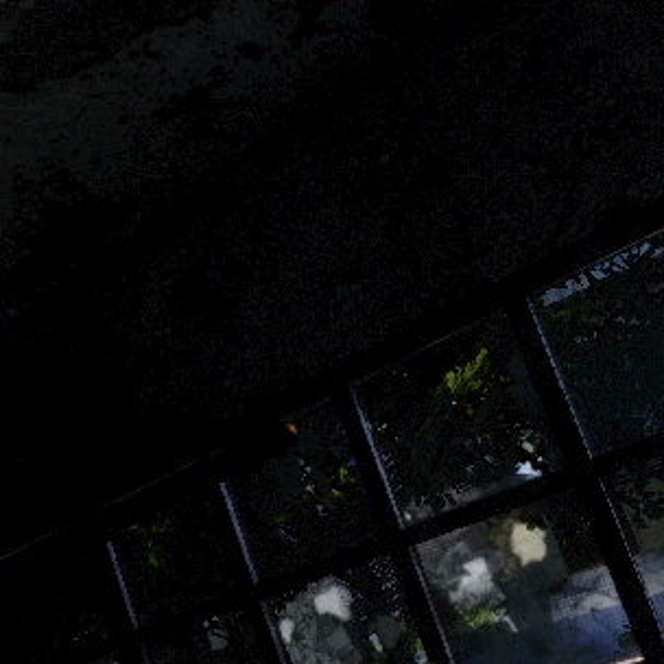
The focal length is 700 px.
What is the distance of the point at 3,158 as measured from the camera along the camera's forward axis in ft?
15.7

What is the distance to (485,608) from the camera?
24.8m

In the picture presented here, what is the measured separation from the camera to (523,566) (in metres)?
24.1

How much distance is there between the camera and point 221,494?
5197 mm

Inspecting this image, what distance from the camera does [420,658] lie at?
21464 millimetres

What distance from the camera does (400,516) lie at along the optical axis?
4548 mm

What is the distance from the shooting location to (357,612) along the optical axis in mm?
31882
